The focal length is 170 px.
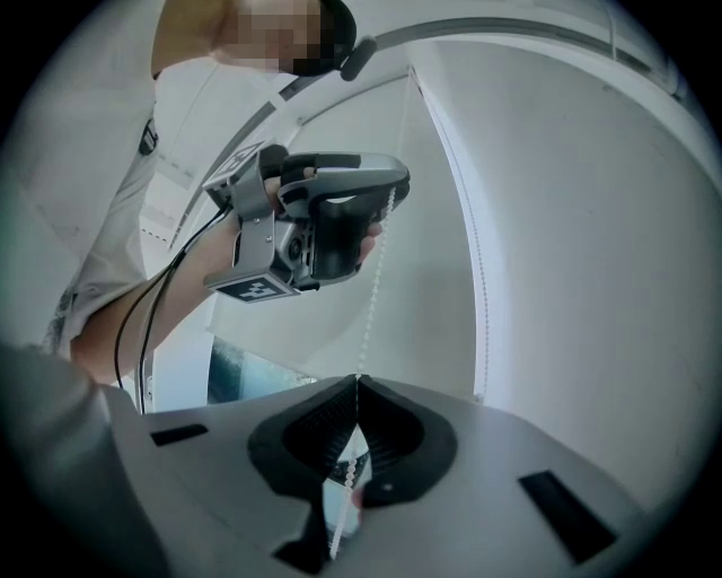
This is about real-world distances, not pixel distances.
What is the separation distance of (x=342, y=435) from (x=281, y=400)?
0.159 feet

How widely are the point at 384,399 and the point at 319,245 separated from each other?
0.13 metres

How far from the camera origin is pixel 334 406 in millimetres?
79

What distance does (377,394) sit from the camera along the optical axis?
0.270 ft

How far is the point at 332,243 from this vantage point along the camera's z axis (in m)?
0.15

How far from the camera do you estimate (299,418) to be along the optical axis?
0.190 feet

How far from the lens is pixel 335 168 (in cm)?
11.5

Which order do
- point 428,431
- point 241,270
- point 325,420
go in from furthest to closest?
point 241,270 → point 325,420 → point 428,431

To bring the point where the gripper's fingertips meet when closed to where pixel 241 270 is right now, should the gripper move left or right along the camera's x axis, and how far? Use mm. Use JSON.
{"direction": "left", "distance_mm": 80}

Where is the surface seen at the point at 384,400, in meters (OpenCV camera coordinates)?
(0.013, 0.056, 0.078)

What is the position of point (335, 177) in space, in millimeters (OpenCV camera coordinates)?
(-19, -89, 117)

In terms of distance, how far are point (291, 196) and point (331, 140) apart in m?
0.58

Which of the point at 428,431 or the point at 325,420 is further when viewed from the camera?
the point at 325,420

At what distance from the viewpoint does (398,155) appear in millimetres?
305

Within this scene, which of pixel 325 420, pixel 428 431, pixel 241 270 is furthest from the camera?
pixel 241 270

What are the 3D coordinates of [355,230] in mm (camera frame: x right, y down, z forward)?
(-3, -54, 146)

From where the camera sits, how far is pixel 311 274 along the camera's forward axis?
151 millimetres

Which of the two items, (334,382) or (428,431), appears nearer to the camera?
(428,431)

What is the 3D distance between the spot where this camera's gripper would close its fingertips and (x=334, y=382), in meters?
0.01

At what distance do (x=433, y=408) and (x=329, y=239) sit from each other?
5.59 inches

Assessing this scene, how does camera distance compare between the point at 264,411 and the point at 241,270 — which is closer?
the point at 264,411

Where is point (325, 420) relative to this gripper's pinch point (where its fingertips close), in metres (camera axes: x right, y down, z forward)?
(-0.010, 0.013, -0.033)

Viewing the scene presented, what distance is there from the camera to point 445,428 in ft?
0.17

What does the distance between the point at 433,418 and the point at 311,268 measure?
0.14m

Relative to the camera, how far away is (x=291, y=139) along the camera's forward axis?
752 millimetres
